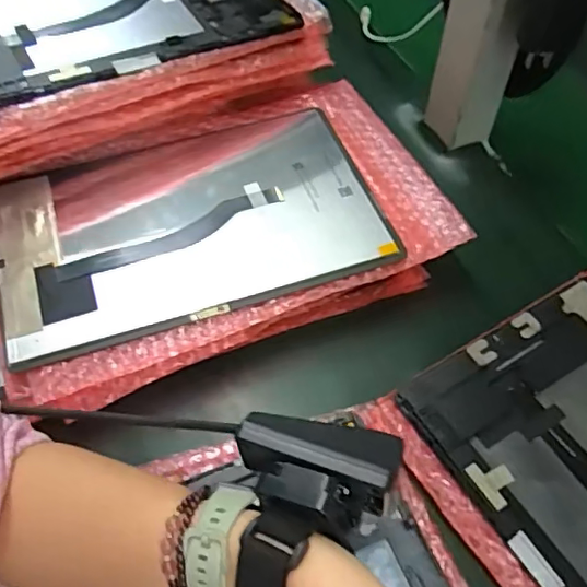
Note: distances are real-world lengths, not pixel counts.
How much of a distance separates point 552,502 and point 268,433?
0.172 m

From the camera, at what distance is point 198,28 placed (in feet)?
1.494

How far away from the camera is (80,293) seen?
37.9 cm

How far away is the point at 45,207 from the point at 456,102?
310 millimetres

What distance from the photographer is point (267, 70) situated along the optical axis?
465 mm

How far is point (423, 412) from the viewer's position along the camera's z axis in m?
0.350

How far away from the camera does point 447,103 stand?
48.4cm

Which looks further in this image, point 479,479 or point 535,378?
point 535,378

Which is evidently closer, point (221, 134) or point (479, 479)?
point (479, 479)

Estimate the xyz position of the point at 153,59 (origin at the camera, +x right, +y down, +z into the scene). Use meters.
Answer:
(-0.094, -0.157, 0.431)

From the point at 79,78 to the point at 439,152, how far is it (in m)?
0.275

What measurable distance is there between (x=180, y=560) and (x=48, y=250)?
0.228 meters

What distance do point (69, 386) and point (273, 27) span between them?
0.298 metres

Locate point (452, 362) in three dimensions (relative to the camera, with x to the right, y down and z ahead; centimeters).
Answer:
(9.8, 4.4, 37.3)

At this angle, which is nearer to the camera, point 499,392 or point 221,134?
point 499,392

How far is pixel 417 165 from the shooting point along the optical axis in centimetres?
44.3

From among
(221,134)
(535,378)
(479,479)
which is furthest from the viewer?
(221,134)

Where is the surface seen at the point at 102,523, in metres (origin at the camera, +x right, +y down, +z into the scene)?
(-0.090, 0.109, 0.284)

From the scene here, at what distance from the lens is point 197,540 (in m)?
0.245

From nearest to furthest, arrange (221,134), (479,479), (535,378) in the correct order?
(479,479) < (535,378) < (221,134)

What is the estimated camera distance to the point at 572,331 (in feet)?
1.255

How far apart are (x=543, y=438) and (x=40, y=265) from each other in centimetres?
32.2

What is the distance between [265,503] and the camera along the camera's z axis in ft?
0.804
